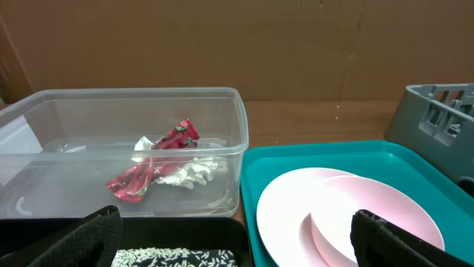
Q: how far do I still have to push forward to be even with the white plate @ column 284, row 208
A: ~15.5cm
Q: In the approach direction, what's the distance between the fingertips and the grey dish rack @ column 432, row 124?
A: ~28.3cm
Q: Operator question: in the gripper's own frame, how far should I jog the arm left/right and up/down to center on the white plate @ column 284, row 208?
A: 5.7cm to the right and 13.9cm down
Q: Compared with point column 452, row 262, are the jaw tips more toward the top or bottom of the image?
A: Top
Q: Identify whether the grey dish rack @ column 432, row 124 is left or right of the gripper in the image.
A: Right
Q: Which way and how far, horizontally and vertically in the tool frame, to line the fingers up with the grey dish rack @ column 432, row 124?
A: 31.4cm to the right and 8.4cm down
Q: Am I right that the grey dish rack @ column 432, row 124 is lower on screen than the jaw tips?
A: No
